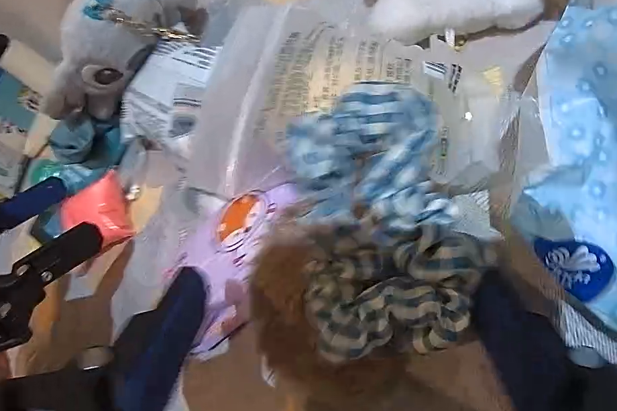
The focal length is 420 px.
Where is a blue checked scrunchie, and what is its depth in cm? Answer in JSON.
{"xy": [394, 273], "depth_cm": 10.2}
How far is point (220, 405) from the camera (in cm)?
15.0
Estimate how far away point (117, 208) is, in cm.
23.7
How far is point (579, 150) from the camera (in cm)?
8.5
